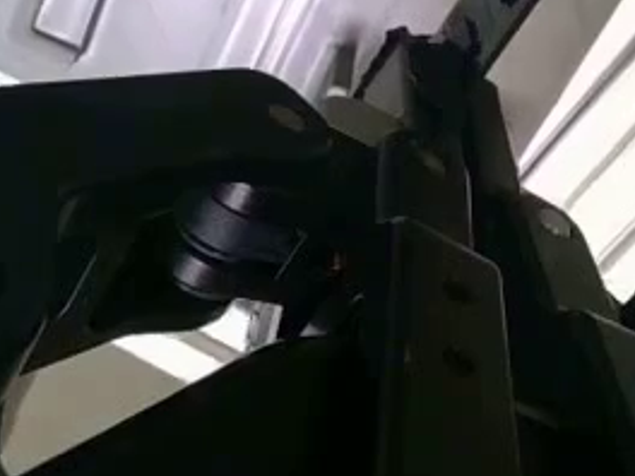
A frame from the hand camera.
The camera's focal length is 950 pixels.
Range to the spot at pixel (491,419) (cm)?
7.9 cm

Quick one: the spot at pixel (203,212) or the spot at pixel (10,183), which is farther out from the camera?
The spot at pixel (203,212)

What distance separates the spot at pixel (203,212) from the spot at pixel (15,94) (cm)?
2.4 cm

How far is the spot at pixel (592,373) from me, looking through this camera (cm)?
9.0 cm

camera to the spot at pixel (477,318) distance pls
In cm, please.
9.0 cm

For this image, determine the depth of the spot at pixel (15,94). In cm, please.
9.2 cm

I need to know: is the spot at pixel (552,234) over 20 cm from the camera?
No

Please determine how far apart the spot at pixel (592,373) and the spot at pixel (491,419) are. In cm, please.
1.7 cm

